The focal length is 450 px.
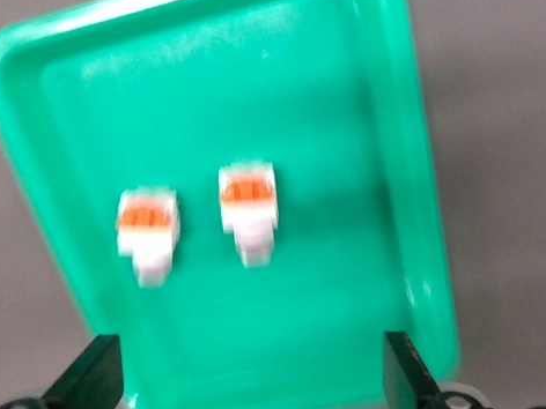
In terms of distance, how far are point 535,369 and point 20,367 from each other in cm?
44.6

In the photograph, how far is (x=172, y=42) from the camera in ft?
0.971

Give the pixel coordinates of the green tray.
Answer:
(347, 50)

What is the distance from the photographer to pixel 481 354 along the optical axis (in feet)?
1.237

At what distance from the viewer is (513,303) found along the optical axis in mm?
359

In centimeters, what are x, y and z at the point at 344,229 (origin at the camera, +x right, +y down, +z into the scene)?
(5.4, 1.9, 33.9)

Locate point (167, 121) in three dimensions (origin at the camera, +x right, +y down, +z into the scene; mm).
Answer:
(-74, -58, 315)

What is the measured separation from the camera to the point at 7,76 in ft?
0.938

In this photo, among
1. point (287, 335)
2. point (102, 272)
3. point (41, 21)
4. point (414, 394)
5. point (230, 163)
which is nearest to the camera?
point (414, 394)

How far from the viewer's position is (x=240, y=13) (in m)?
0.288

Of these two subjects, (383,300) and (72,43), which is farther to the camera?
(383,300)

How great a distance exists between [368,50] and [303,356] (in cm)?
25.0

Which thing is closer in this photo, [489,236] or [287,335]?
[489,236]

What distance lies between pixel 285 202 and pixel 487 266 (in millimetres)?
167

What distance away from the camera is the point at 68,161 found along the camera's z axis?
0.326 metres

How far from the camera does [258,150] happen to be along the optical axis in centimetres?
32.0

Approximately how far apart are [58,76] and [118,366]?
0.230m

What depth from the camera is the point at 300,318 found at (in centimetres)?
36.8
